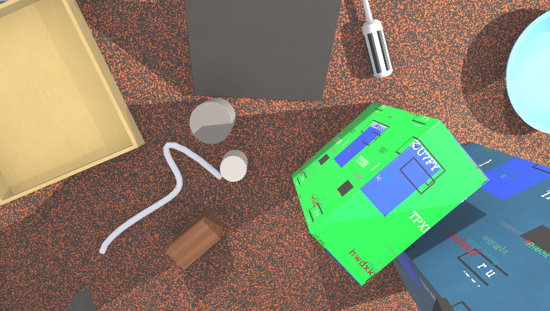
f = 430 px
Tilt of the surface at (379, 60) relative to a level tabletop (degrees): 8
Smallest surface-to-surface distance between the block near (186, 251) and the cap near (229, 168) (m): 0.042
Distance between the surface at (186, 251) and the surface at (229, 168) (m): 0.086
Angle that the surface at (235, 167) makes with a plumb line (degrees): 90
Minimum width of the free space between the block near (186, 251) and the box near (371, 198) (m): 0.084
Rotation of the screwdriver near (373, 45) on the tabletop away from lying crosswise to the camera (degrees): 73
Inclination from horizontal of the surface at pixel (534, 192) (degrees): 90
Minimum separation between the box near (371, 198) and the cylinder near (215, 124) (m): 0.074
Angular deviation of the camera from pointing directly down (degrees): 11
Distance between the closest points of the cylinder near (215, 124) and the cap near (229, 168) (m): 0.017
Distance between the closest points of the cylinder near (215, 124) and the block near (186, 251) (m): 0.074
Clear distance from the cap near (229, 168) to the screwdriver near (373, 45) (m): 0.140
